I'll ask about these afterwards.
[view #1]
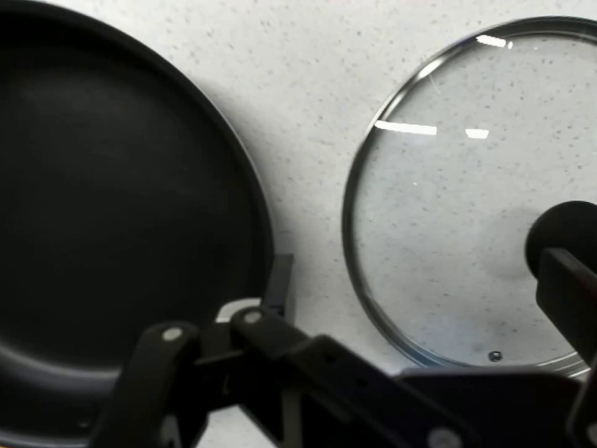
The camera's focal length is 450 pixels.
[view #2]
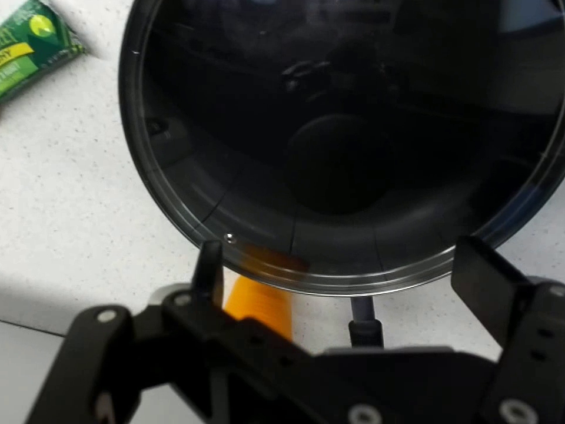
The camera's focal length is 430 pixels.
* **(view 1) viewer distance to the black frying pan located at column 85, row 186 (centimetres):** 32.5
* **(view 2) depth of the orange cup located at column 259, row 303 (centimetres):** 38.0
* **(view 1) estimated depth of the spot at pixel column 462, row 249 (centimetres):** 33.9
